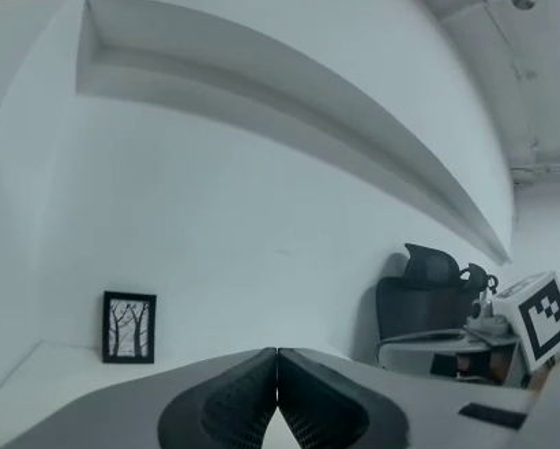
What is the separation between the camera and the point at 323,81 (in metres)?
0.482

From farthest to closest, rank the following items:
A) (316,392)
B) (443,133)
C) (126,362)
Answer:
(443,133) > (126,362) > (316,392)

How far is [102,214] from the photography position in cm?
35.4

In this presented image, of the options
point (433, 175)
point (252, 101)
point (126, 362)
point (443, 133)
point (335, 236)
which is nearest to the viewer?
point (126, 362)

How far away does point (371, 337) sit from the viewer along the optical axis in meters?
0.725

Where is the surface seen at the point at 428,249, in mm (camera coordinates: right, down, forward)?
(628, 91, 762)

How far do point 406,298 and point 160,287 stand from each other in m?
0.809

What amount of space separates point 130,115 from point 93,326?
47.7 cm

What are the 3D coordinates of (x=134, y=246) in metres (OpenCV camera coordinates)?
(-0.310, 0.041, 0.382)

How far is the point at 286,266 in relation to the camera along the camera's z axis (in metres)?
0.552

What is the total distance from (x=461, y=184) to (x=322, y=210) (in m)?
0.812

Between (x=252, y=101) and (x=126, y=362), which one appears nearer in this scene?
(x=126, y=362)

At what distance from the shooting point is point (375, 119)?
1.933ft

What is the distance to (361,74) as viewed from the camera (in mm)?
487

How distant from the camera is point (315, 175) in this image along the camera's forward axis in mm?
609

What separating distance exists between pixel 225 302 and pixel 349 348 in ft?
1.699

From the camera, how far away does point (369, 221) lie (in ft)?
2.358

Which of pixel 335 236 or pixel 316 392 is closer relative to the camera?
pixel 316 392

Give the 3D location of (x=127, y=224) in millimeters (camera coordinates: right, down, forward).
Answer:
(-322, -6, 378)

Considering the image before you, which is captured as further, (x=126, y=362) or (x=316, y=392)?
(x=126, y=362)

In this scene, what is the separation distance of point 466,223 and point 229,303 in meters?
1.815

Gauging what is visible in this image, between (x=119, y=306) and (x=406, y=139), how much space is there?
0.956m

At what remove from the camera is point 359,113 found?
1.912 feet
